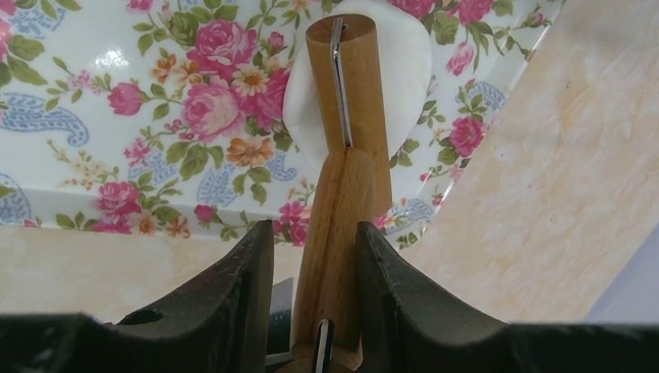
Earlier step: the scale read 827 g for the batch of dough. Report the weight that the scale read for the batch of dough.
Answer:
827 g
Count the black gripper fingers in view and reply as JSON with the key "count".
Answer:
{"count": 2}
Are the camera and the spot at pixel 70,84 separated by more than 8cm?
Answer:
yep
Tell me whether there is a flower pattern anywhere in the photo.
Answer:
Yes, a flower pattern is visible.
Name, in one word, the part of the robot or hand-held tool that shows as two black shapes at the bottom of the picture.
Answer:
Gripper
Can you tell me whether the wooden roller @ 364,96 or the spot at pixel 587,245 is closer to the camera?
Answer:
wooden roller @ 364,96
